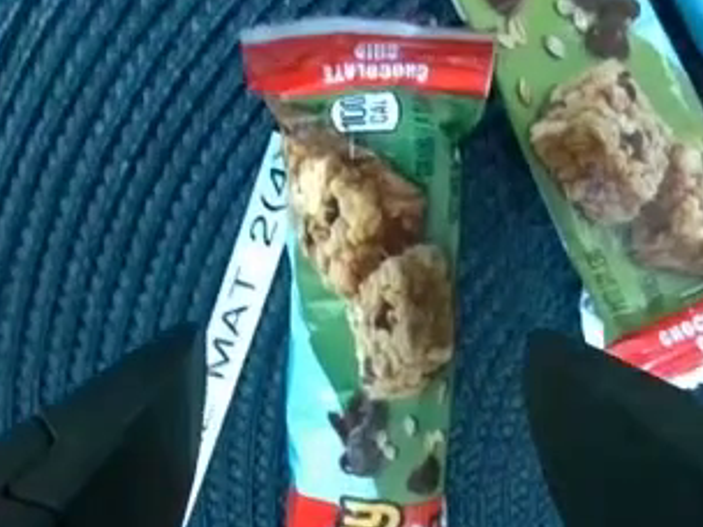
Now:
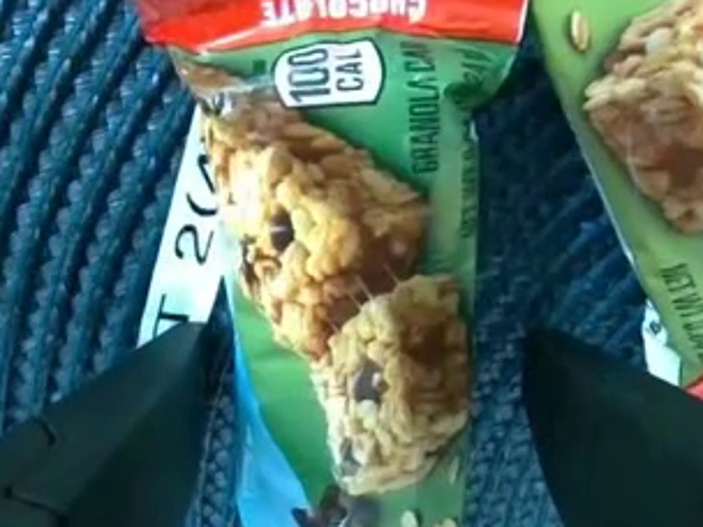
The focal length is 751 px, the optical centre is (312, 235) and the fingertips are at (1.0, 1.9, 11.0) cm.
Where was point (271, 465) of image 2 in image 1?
[314, 381]
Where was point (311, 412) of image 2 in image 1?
[345, 338]
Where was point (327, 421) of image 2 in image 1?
[355, 344]
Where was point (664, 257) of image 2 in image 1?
[586, 244]
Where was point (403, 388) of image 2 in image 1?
[407, 323]
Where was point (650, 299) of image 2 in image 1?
[581, 277]
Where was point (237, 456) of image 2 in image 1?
[287, 376]
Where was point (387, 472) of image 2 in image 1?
[395, 384]
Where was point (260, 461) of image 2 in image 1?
[305, 378]
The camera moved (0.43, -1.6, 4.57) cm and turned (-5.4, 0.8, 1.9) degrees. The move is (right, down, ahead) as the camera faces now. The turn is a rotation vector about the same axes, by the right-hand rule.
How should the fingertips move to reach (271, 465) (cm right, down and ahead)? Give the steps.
In image 1: (314, 381)
Lens distortion: small
Corrected for the turn = (314, 381) rotated by (5.4, -0.8, -1.9) degrees = (307, 309)
Disparity in y = 309 - 465 = -156 px
Pixels from centre = 309 - 235 = 74 px
Depth = (focal length * move down - pixels from centre * move ahead) / disparity = (751 * (-1.6) - 74 * 4.57) / (-156) = (-1201.6 - 338.18) / (-156) = -1539.78 / (-156) = 9.9 cm
Right of the camera = (x - centre x) * depth / focal length = (271 - 312) * 9.9 / 751 = -0.5 cm
Down from the camera = (y - centre y) * depth / focal length = (465 - 235) * 9.9 / 751 = 3.0 cm
From the fingertips = (right, down, depth) - fingertips = (-0.5, 3.0, 9.9) - (1.0, 1.9, 11.0) = (-1.5, 1.1, -1.1) cm
If I closed now, would that point be between the fingertips? yes
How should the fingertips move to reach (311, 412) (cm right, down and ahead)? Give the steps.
In image 1: (345, 338)
Lens distortion: small
Corrected for the turn = (345, 338) rotated by (5.4, -0.8, -1.9) degrees = (336, 266)
Disparity in y = 266 - 412 = -146 px
Pixels from centre = 266 - 235 = 31 px
Depth = (focal length * move down - pixels from centre * move ahead) / disparity = (751 * (-1.6) - 31 * 4.57) / (-146) = (-1201.6 - 141.67) / (-146) = -1343.27 / (-146) = 9.2 cm
Right of the camera = (x - centre x) * depth / focal length = (311 - 312) * 9.2 / 751 = 0.0 cm
Down from the camera = (y - centre y) * depth / focal length = (412 - 235) * 9.2 / 751 = 2.2 cm
From the fingertips = (right, down, depth) - fingertips = (0.0, 2.2, 9.2) - (1.0, 1.9, 11.0) = (-1.0, 0.3, -1.8) cm
If I closed now, would that point be between the fingertips? yes
